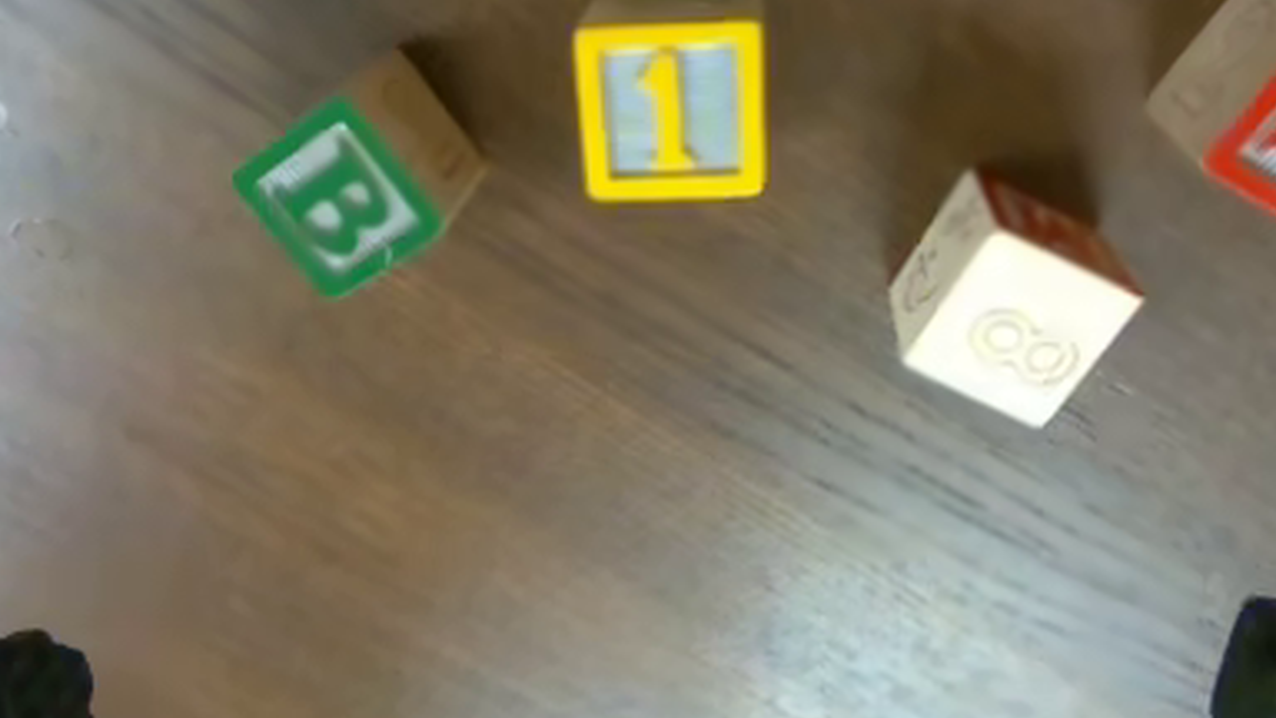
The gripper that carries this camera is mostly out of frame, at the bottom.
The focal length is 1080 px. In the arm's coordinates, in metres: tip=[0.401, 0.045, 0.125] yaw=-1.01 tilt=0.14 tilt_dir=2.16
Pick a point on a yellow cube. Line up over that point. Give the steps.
Yellow cube: at (669, 101)
Where the gripper would land: (712, 176)
Error right in the picture ≈ -0.006 m
Error up in the picture ≈ 0.024 m
Picture right, in the arm's axes = (cos(yaw), sin(yaw)) = (cos(-1.01), sin(-1.01)) = (0.532, -0.847)
Picture up, in the arm's axes = (-sin(yaw), cos(yaw)) = (0.847, 0.532)
Move = error right · picture right + error up · picture up = -0.006 · (0.532, -0.847) + 0.024 · (0.847, 0.532) = (0.017, 0.018) m
New position = tip + move = (0.401, 0.045) + (0.017, 0.018) = (0.418, 0.063) m
Length of the move = √(0.017² + 0.018²) = 0.025 m
Already lined up (within 0.02 m)? 0.025 ≥ 0.02, so no
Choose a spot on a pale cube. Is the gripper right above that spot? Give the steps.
Pale cube: at (1015, 304)
Where the gripper would land: (712, 176)
Error right in the picture ≈ 0.054 m
Error up in the picture ≈ -0.008 m
Picture right, in the arm's axes = (cos(yaw), sin(yaw)) = (cos(-1.01), sin(-1.01)) = (0.532, -0.847)
Picture up, in the arm's axes = (-sin(yaw), cos(yaw)) = (0.847, 0.532)
Move = error right · picture right + error up · picture up = 0.054 · (0.532, -0.847) + (-0.008) · (0.847, 0.532) = (0.022, -0.050) m
New position = tip + move = (0.401, 0.045) + (0.022, -0.050) = (0.423, -0.005) m
Length of the move = √(0.022² + (-0.050)²) = 0.055 m
Lined up (within 0.02 m)? 0.055 ≥ 0.02, so no
